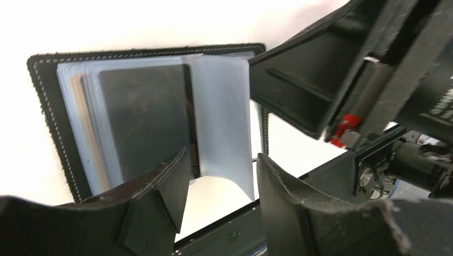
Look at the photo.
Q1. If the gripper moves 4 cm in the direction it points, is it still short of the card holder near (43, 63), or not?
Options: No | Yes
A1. No

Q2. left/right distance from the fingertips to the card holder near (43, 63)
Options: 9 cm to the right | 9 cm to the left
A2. 9 cm to the left

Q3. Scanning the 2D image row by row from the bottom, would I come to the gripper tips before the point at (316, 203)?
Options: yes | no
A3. no

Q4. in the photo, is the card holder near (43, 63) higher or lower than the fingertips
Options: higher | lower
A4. higher

